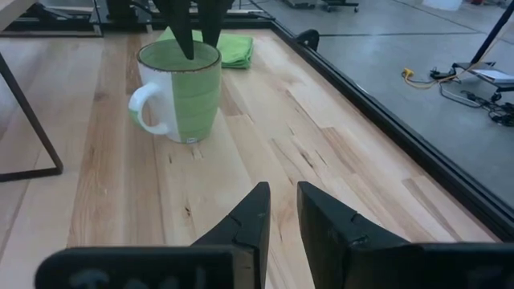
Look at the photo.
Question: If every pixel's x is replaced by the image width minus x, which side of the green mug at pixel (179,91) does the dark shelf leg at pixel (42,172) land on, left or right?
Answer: right

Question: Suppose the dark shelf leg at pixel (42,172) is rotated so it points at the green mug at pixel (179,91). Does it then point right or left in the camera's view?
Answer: right

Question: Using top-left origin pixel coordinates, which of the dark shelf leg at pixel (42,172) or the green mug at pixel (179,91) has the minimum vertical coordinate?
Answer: the green mug

